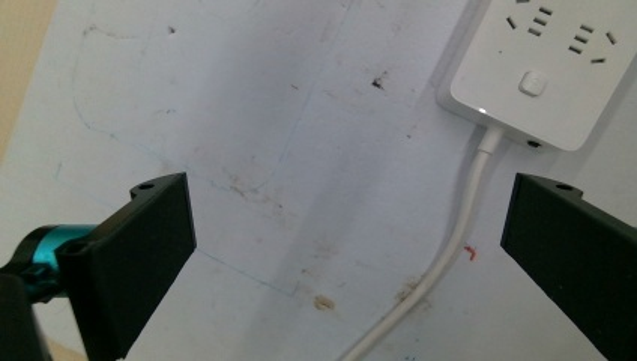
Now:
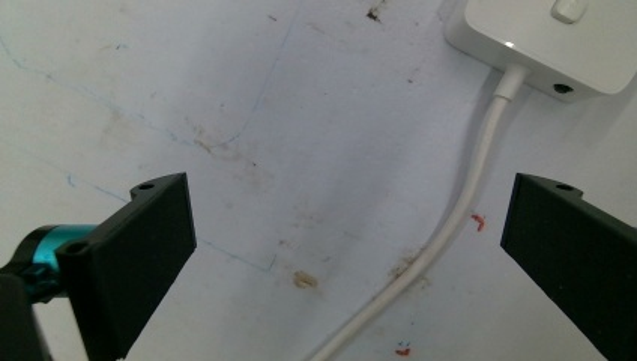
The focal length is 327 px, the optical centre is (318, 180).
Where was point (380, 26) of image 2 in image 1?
[383, 92]
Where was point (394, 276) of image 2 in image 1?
[400, 299]
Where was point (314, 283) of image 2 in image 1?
[332, 306]
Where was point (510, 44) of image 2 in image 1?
[487, 112]
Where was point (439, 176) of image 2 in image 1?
[435, 214]
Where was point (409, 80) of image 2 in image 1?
[408, 135]
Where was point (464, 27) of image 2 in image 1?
[451, 98]
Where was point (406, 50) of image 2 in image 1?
[405, 111]
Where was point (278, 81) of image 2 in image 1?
[300, 138]
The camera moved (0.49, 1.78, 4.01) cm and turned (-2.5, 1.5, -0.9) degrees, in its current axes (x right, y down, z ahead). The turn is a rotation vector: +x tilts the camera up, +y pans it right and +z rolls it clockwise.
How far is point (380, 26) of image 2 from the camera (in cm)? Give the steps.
Same point in image 1: (383, 92)
Lens distortion: small
Corrected for the turn = (383, 92) rotated by (2.5, -1.5, 0.9) degrees = (376, 78)
Shift in y = 78 - 26 = 52 px
Pixels from centre = 78 - 180 = -102 px
Depth = (focal length × move down - pixels from centre × move ahead) / shift = (327 × 1.78 - (-102) × 4.01) / 52 = (582.06 - (-409.02)) / 52 = 991.08 / 52 = 19.1 cm
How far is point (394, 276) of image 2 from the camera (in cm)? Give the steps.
Same point in image 1: (400, 299)
Lens distortion: small
Corrected for the turn = (400, 299) rotated by (2.5, -1.5, 0.9) degrees = (388, 284)
Shift in y = 284 - 276 = 8 px, too small to triangulate
Estimated depth ≈ 20.6 cm
